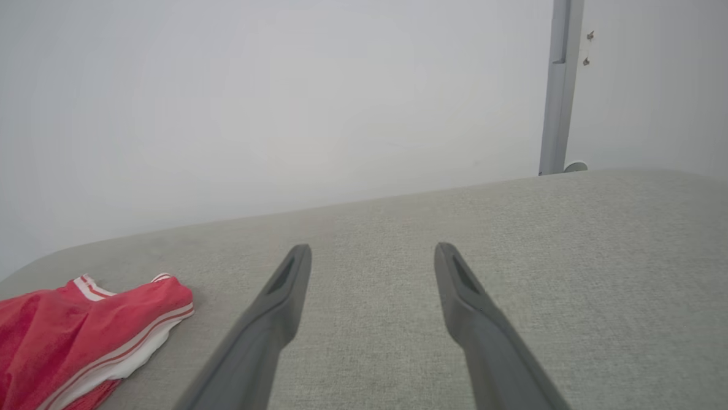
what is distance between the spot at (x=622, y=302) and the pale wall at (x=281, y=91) Straight line: 504 mm.
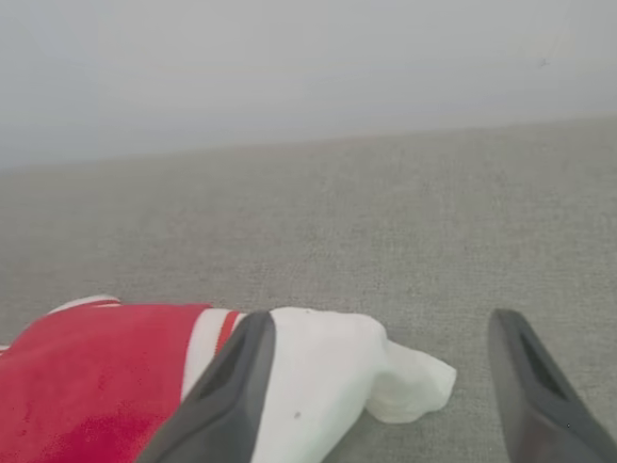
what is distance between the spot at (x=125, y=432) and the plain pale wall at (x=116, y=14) Straight line: 407 mm.
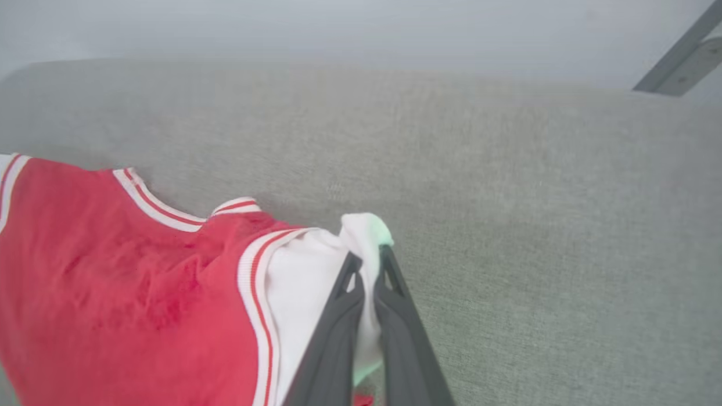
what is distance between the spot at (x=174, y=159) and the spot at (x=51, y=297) Straight line: 146 mm.
